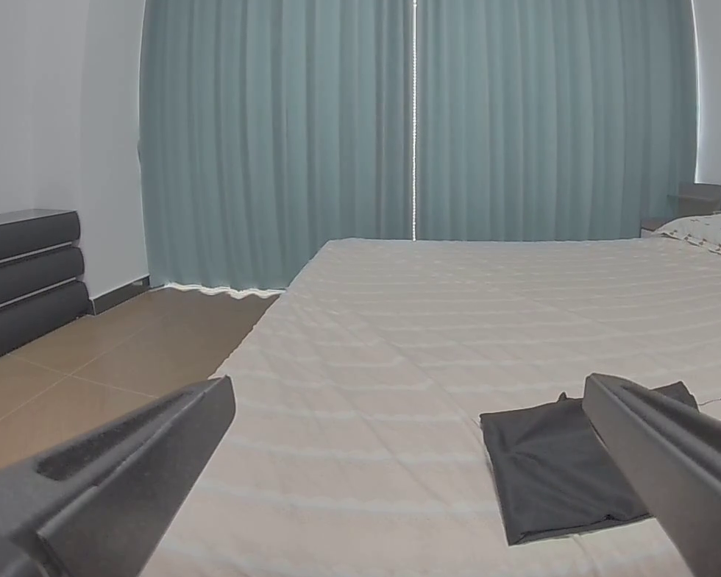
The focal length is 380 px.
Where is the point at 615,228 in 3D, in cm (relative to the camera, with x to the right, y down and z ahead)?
(143.2, -28.3, 185.3)

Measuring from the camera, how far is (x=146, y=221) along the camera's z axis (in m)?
2.187

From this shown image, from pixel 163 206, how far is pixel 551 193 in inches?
87.59

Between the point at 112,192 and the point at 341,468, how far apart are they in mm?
2101

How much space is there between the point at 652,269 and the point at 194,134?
2.293m

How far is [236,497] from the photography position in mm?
392

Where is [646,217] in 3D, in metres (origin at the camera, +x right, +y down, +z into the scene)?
(1.645, -0.339, 1.816)

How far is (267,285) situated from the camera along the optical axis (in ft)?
7.314

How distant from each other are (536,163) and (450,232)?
0.595 meters

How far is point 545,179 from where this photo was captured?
181.5cm

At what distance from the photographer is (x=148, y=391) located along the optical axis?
4.165 ft

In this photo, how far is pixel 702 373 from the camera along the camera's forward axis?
1.673ft

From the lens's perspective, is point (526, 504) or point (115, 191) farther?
point (115, 191)

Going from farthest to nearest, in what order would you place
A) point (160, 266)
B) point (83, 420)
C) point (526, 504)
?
point (160, 266), point (83, 420), point (526, 504)

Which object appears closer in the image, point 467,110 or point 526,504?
point 526,504

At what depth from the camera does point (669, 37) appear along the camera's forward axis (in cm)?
141.9

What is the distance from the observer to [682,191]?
1.705 metres

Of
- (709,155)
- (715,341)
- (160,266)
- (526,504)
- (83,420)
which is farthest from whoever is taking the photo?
(160,266)

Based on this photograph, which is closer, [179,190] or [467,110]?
[467,110]

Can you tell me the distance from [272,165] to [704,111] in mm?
2498

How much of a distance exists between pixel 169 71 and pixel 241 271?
4.086 ft

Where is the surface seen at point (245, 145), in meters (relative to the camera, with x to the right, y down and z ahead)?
(-0.647, -0.757, 1.961)

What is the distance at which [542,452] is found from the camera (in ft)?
1.329
